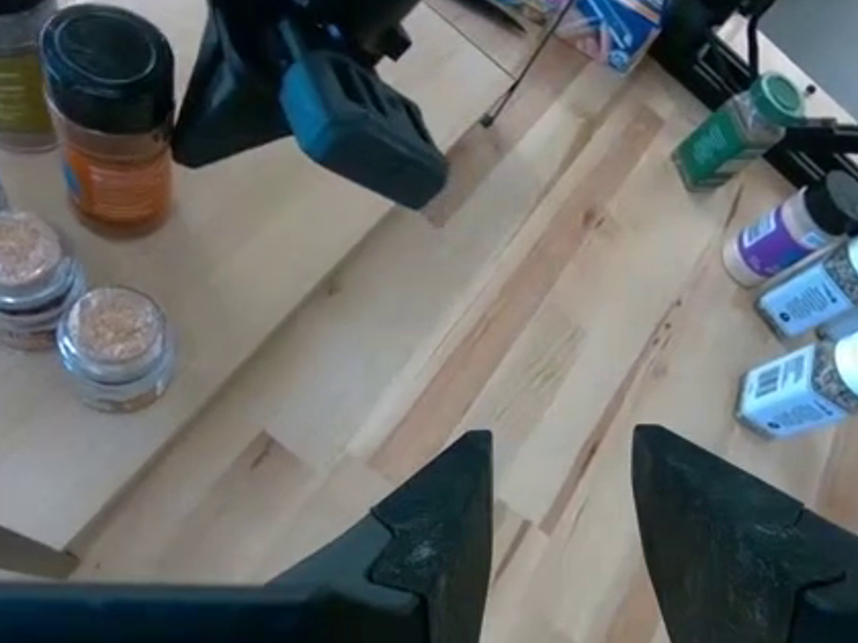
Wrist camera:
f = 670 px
Operator: If this photo were flipped upside down, would the dark-lidded jar near [109, 58] appear above the white-lidded jar near [813, 386]?
Robot: No.
Operator: Looking from the camera, on which side of the green-lidded jar near [746, 125] would you fail to find the dark-lidded jar near [109, 58], right or left?
Robot: Right.
Operator: Which way should the camera pan to push the green-lidded jar near [746, 125] further from the centre of the view, right or left?
Robot: Left.
Operator: Is it untrue that the white-lidded jar near [813, 386] is not left of the dark-lidded jar near [109, 58]?
Robot: No.
Operator: If a level laser beam moves upward across the image from its bottom, which of the white-lidded jar near [813, 386] or the dark-lidded jar near [109, 58] does it cross first?
Robot: The white-lidded jar.
Operator: If the dark-lidded jar near [109, 58] gets picked up only if it is not farther from the camera than the green-lidded jar near [746, 125], does the dark-lidded jar near [109, 58] get picked up?
Robot: Yes.
